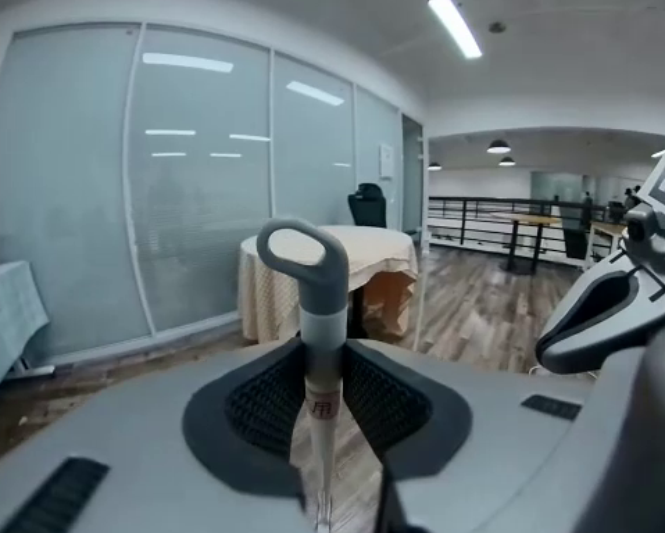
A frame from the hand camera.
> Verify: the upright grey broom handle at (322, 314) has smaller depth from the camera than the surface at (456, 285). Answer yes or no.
yes
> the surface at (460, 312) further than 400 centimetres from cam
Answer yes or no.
no
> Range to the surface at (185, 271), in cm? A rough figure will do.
133 centimetres
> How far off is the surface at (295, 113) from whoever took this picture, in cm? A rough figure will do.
157 centimetres
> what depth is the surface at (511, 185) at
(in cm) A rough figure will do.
363 centimetres
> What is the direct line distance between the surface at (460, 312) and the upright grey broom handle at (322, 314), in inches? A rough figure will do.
79 inches
